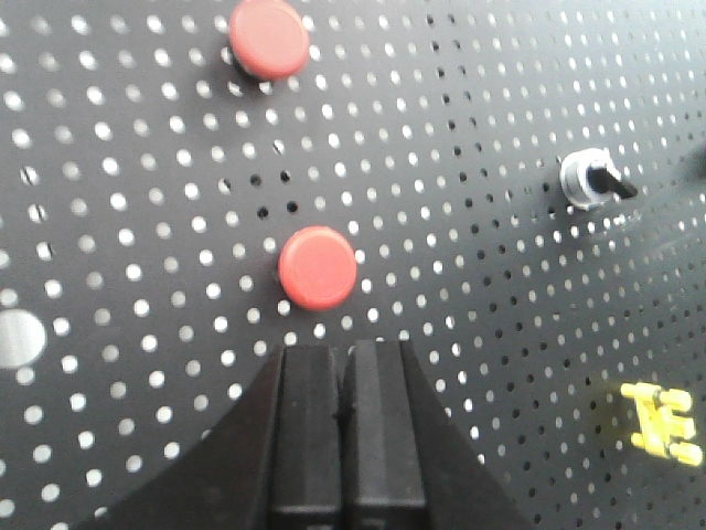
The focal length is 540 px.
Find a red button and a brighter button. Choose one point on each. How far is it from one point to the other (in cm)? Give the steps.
Red button: pixel (270, 36), depth ≈ 24.7 cm
Brighter button: pixel (318, 268), depth ≈ 25.0 cm
Offset across the image ≈ 10.7 cm
Depth offset = 25.0 - 24.7 = 0.3 cm
Total distance = √(offset across the image² + depth offset²) = √(10.7² + 0.3²) = 10.7 cm
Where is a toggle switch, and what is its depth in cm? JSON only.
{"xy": [592, 180], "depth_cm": 33.4}
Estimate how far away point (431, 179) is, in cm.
31.1
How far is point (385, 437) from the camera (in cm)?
8.3
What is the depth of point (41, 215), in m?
0.225
